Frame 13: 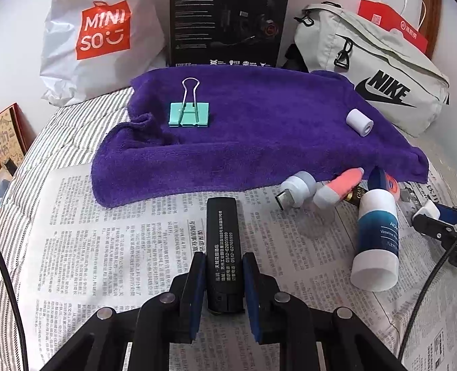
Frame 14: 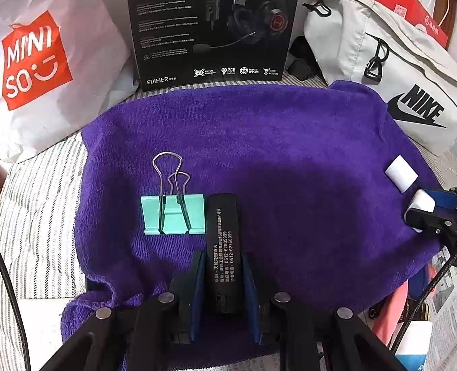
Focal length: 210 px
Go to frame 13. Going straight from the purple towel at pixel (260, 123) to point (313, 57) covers 26.2 cm.
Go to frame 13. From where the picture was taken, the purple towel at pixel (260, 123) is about 22.3 cm away.
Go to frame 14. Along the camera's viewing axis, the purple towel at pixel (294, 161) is 17.8 cm out.
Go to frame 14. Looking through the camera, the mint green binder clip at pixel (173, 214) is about 12.5 cm away.
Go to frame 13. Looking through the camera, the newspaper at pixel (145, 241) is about 12.9 cm away.
